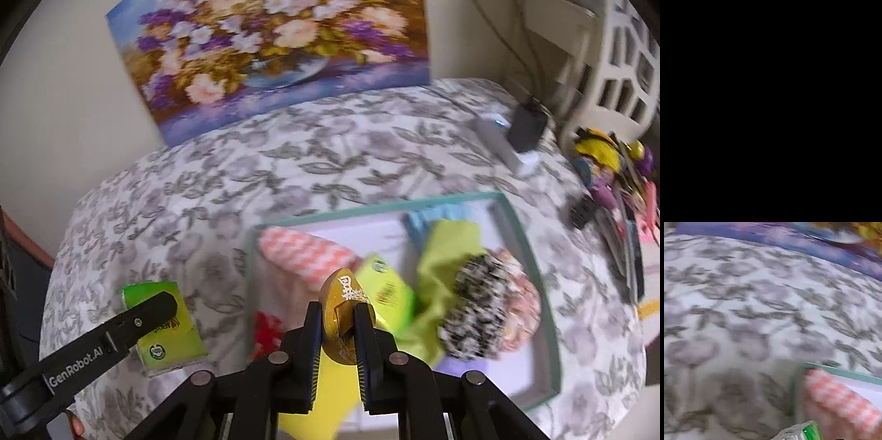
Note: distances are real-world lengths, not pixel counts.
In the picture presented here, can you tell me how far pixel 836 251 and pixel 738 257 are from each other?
0.213m

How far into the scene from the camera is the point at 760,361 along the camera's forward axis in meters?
0.270

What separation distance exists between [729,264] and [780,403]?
265 mm

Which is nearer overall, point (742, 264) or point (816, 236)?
point (742, 264)

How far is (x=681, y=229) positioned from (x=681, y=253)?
3.61 inches

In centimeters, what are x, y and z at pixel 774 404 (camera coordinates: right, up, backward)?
(0.2, -8.3, -23.8)

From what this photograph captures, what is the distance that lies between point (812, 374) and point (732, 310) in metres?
0.150

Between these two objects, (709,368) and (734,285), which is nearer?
(709,368)

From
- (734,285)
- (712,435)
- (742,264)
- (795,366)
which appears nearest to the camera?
(712,435)

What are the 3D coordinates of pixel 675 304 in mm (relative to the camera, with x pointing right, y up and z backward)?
(-138, 44, -287)

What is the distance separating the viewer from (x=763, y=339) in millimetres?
291

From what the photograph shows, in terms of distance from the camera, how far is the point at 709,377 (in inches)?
9.51

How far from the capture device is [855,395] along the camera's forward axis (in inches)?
9.19

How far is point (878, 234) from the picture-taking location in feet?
1.349

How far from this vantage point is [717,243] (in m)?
0.420

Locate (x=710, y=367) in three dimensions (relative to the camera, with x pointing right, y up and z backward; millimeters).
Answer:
(-74, -40, -250)

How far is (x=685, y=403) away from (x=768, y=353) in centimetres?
12.0

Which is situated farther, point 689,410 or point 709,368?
point 709,368

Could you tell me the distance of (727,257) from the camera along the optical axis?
0.394m

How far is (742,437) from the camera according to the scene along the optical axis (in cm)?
20.6

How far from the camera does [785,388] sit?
25.3cm

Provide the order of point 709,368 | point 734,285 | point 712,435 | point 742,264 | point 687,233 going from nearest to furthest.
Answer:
point 712,435, point 709,368, point 734,285, point 742,264, point 687,233

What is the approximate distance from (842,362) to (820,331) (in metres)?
0.058
